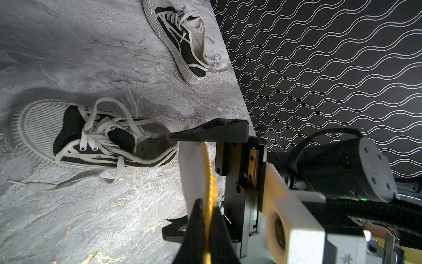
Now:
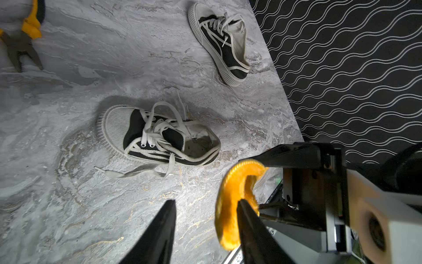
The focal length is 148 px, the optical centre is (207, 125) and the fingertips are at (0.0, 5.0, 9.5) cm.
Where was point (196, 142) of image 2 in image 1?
[151, 142]
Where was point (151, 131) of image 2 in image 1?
[94, 132]
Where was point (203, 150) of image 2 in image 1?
[160, 150]
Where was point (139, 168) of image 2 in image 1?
[78, 176]
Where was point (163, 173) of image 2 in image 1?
[111, 179]
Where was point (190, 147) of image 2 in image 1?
[144, 148]
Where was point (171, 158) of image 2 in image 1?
[119, 162]
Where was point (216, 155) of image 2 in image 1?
[174, 154]
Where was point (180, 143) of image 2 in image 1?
[131, 145]
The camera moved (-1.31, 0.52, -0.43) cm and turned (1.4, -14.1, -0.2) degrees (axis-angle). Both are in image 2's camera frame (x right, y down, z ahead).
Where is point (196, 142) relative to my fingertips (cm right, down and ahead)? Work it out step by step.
Match in image 1: (151, 142)
Lens distortion: small
With the camera's turn undone = (151, 142) rotated by (-1.4, 14.1, 0.2) degrees = (190, 144)
Disparity in x = 190 - 196 = -6 px, too small to triangulate
Estimated depth: about 34.5 cm
Right of the camera: about -2.7 cm
Down from the camera: about 3.8 cm
From the fingertips = (right, down, depth) - fingertips = (-2.7, 3.8, 34.5) - (0.0, 5.0, 9.5) = (-2.7, -1.2, 25.0) cm
Between the fingers? no
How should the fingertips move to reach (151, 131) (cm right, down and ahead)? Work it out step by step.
Match in image 1: (94, 132)
Lens distortion: small
With the camera's turn undone = (94, 132) rotated by (-1.4, 14.1, 0.2) degrees = (143, 134)
Disparity in x = 143 - 151 = -8 px, too small to triangulate
Estimated depth: about 25.5 cm
Right of the camera = (x - centre x) * depth / focal length = (151 - 207) * 25.5 / 148 = -9.6 cm
Down from the camera = (y - centre y) * depth / focal length = (131 - 125) * 25.5 / 148 = 1.0 cm
From the fingertips = (right, down, depth) - fingertips = (-9.6, 1.0, 25.5) - (0.0, 5.0, 9.5) = (-9.6, -4.0, 16.0) cm
Between the fingers? no
